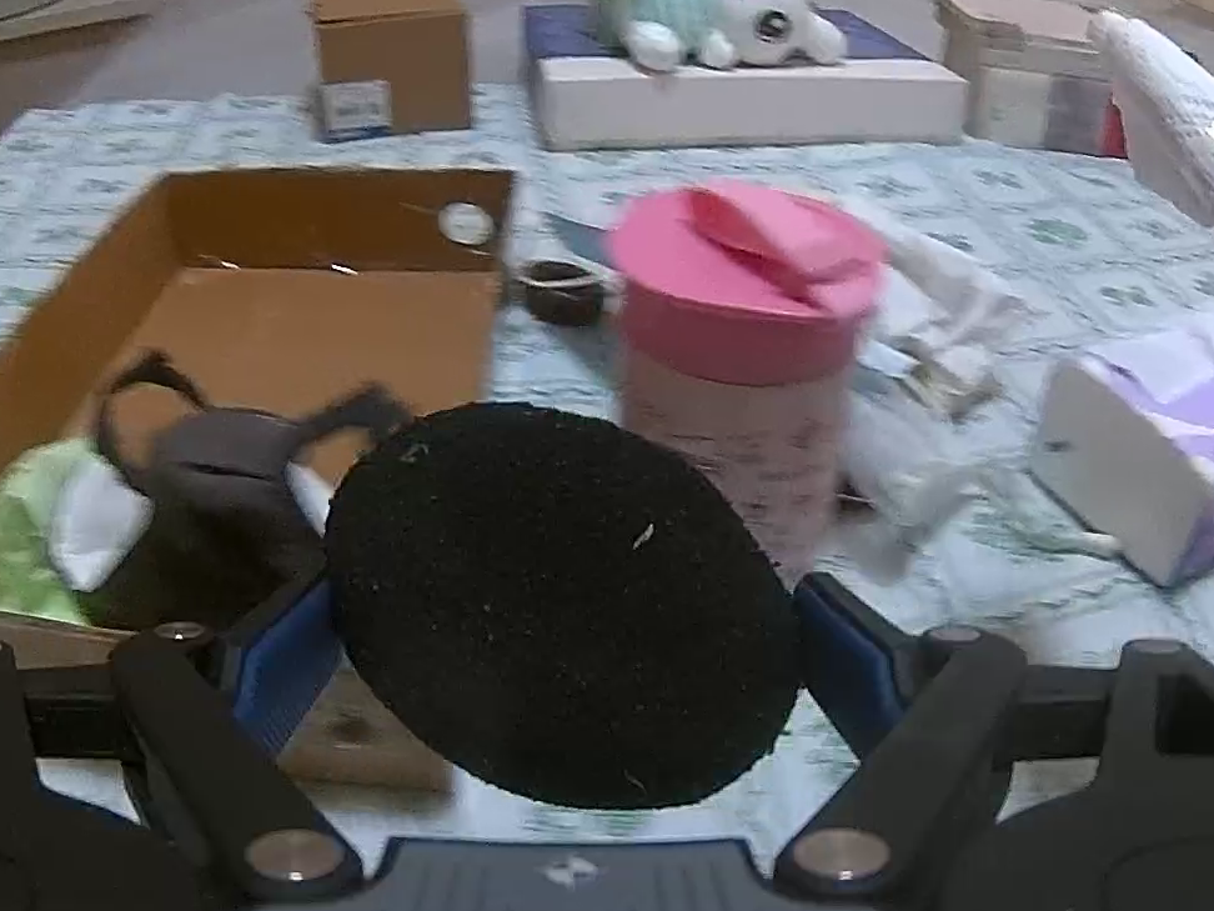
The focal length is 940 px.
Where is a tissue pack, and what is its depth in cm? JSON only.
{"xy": [1179, 441], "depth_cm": 30.5}
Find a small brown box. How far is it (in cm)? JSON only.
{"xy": [389, 40], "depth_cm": 69.5}
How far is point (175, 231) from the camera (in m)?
0.521
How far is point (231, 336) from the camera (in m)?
0.476
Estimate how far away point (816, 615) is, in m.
0.128
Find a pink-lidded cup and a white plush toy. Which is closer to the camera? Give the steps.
Pink-lidded cup: pixel (750, 289), depth: about 27.0 cm
White plush toy: pixel (721, 1), depth: about 68.0 cm
Depths: 27.0 < 68.0
Closer: pink-lidded cup
